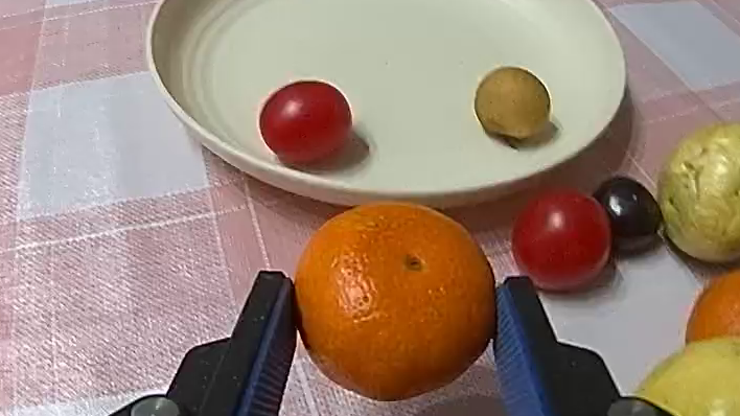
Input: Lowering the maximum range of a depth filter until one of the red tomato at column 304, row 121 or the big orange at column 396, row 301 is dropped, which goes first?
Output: the red tomato
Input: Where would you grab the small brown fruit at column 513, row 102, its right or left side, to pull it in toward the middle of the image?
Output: left
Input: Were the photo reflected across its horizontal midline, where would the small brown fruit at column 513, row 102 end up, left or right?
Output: right
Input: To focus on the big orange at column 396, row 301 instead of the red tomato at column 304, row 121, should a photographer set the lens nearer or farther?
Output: nearer
